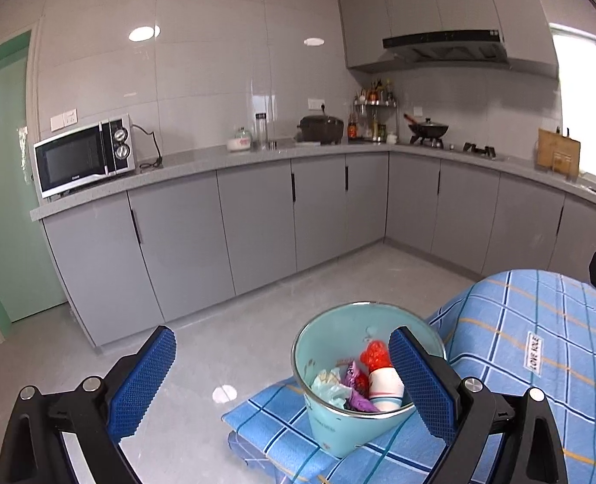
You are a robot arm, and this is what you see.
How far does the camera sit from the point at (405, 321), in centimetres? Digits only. 40.0
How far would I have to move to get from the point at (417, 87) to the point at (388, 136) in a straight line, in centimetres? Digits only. 64.6
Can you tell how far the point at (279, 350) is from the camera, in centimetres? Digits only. 110.9
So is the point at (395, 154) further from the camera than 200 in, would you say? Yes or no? No.
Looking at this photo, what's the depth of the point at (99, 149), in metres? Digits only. 0.833
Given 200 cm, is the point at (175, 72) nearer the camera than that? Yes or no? Yes.
